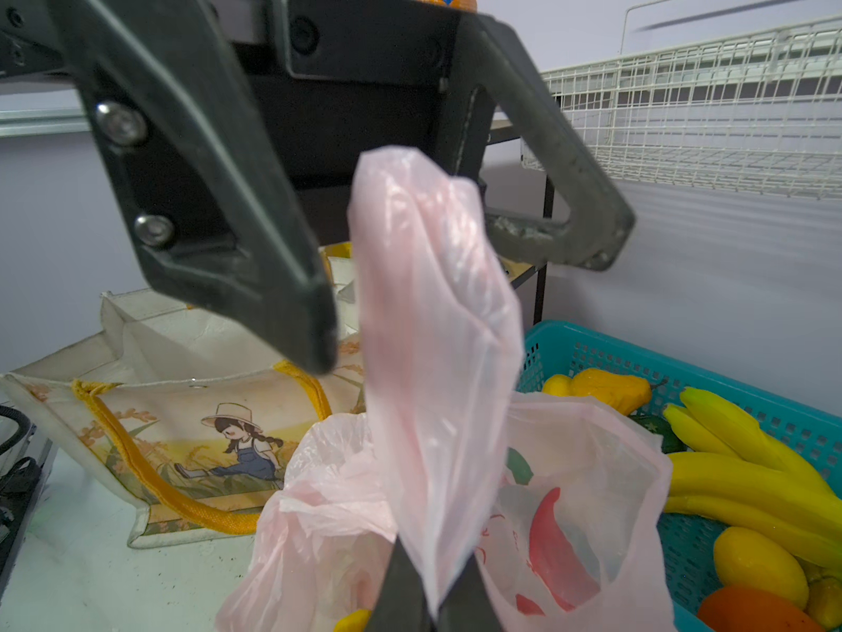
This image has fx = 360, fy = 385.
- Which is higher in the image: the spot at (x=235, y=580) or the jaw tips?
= the jaw tips
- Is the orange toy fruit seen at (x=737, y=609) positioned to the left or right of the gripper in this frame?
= right
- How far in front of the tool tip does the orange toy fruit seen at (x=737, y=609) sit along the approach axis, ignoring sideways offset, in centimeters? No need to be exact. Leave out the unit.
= 7
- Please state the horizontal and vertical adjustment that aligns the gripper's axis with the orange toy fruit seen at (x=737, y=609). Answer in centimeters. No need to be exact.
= 22 to the right and 20 down
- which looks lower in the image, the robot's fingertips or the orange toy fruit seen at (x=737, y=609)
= the orange toy fruit seen at (x=737, y=609)
